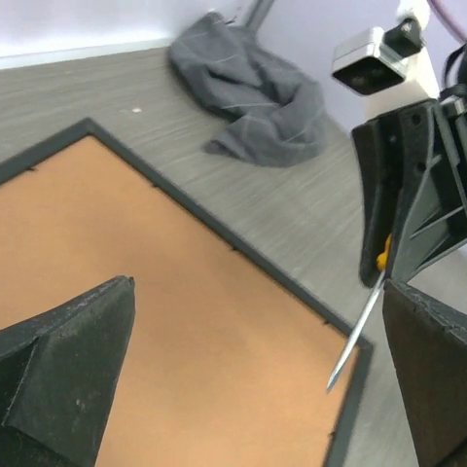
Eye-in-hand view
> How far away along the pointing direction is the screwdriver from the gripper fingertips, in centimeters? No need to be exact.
9 cm.
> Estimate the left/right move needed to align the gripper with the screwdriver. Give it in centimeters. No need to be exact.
Right 8 cm.
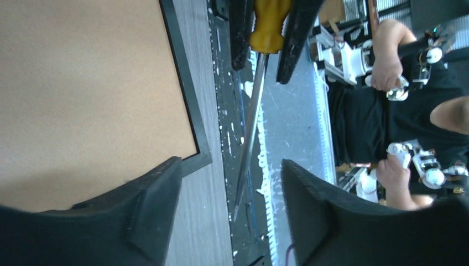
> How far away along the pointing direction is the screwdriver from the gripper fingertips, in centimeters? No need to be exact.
2 cm.
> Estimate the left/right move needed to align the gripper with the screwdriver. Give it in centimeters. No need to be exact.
Right 2 cm.
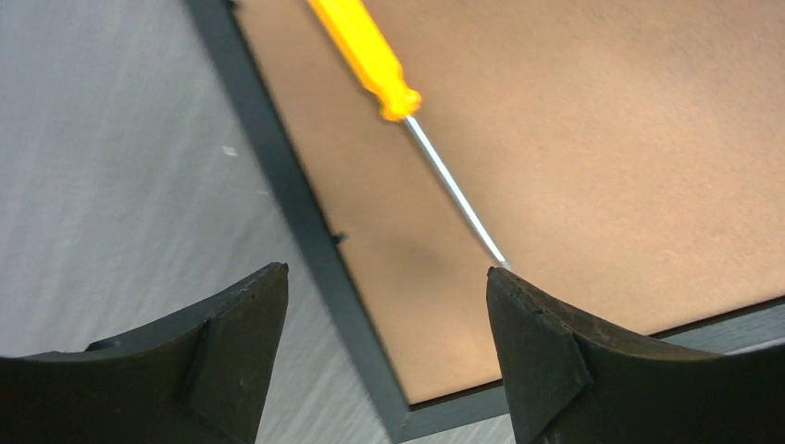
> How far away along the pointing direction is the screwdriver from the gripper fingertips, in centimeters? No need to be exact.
10 cm.
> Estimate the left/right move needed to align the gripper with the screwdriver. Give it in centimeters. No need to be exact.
Left 2 cm.
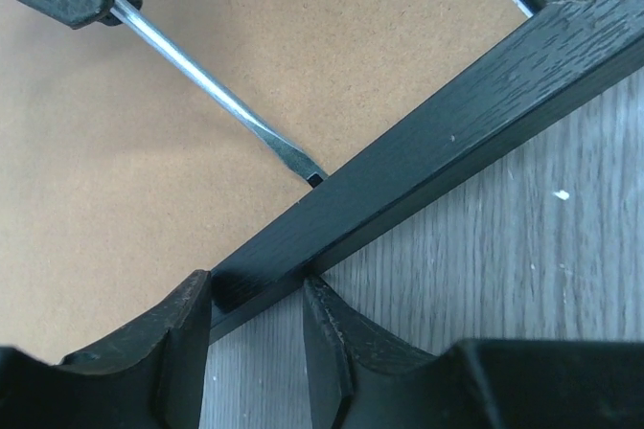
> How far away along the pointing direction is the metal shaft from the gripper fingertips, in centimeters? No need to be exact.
3 cm.
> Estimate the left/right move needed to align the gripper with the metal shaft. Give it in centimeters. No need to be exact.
Right 1 cm.
